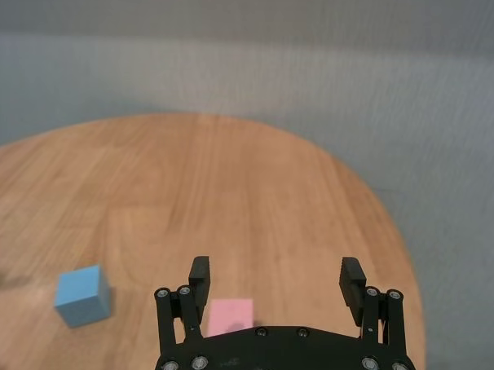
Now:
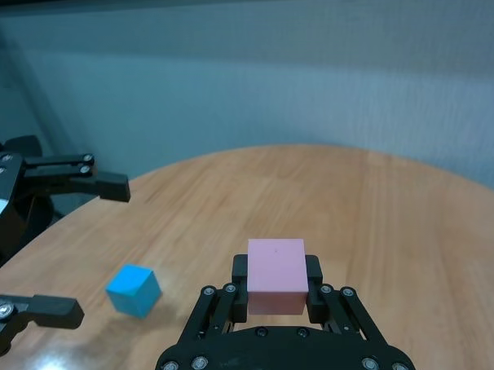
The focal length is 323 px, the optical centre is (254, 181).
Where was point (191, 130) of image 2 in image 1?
[25, 114]
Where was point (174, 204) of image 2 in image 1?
[1, 185]
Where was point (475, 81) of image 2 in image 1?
[265, 46]
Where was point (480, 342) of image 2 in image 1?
[263, 236]
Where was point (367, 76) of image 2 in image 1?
[184, 45]
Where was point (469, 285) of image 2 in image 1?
[263, 201]
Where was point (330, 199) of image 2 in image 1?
[162, 157]
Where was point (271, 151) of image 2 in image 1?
[110, 124]
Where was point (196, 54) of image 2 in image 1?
[10, 27]
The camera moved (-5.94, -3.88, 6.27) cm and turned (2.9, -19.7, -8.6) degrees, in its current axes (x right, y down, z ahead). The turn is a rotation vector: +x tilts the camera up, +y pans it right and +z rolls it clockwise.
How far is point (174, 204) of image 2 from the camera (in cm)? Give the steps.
Match in image 1: (1, 185)
Lens distortion: small
Corrected for the turn = (1, 185) rotated by (-2.9, 19.7, 8.6) degrees = (147, 175)
Shift in y = 175 - 204 = -29 px
Pixels from centre = 175 - 181 = -6 px
Depth = (focal length * move down - pixels from centre * move ahead) / shift = (323 * (-3.88) - (-6) * 6.27) / (-29) = (-1253.24 - (-37.62)) / (-29) = -1215.62 / (-29) = 41.9 cm
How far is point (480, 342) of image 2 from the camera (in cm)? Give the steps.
Match in image 1: (263, 236)
Lens distortion: small
Corrected for the turn = (263, 236) rotated by (-2.9, 19.7, 8.6) degrees = (370, 267)
Shift in x = 370 - 480 = -110 px
Pixels from centre = 370 - 254 = 116 px
Depth = (focal length * move right - pixels from centre * move ahead) / shift = (323 * (-5.94) - 116 * 6.27) / (-110) = (-1918.62 - 727.32) / (-110) = -2645.94 / (-110) = 24.1 cm
